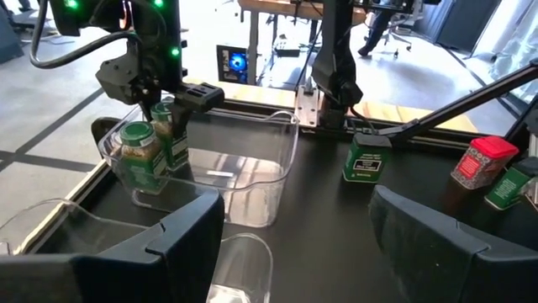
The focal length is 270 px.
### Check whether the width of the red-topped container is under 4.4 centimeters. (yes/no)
No

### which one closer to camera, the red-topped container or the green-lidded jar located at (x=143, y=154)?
The green-lidded jar

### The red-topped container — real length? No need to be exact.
10 centimeters

